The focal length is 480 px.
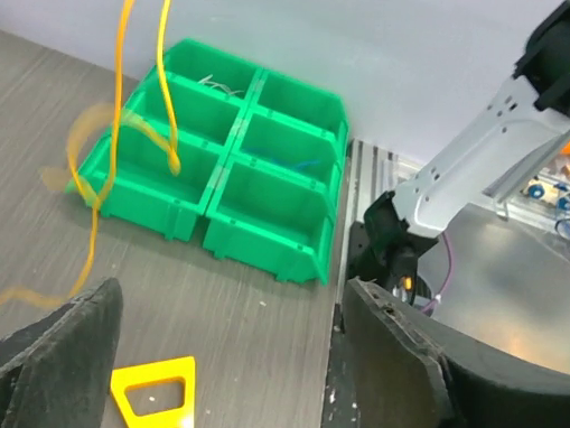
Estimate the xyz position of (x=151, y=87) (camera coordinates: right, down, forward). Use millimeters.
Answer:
(-209, -197, 748)

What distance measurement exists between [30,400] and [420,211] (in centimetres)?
54.6

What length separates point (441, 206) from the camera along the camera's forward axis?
0.583 m

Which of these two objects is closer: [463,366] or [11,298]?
[463,366]

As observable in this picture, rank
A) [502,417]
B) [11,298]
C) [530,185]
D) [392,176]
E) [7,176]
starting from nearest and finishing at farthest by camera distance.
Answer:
[502,417] < [11,298] < [7,176] < [392,176] < [530,185]

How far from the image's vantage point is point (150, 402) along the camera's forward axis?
1.640ft

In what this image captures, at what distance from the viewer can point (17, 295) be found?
525mm

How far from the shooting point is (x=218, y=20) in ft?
2.622

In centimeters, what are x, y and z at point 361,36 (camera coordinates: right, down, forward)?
(11.9, -28.2, 78.8)

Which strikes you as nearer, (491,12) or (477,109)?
(491,12)

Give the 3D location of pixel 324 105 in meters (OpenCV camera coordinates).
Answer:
(0.067, -0.189, 0.863)

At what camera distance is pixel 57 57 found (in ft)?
2.643

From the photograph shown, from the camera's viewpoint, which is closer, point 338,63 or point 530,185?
point 338,63

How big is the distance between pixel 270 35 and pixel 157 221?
1.255 ft

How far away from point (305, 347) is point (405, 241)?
18.2 cm

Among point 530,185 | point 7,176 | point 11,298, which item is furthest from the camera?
point 530,185

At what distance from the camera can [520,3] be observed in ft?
2.387

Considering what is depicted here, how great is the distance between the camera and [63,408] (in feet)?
0.316

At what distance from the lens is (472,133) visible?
540 millimetres

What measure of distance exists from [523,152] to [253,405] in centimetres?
39.7

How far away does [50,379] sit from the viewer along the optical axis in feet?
0.295

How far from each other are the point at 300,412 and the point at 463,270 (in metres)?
0.382

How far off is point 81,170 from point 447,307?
1.812 feet
